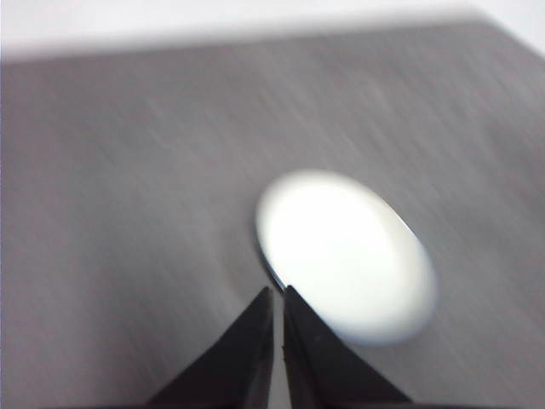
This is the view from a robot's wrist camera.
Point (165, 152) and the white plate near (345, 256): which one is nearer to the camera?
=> white plate near (345, 256)
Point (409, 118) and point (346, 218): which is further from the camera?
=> point (409, 118)
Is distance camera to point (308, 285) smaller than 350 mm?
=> no
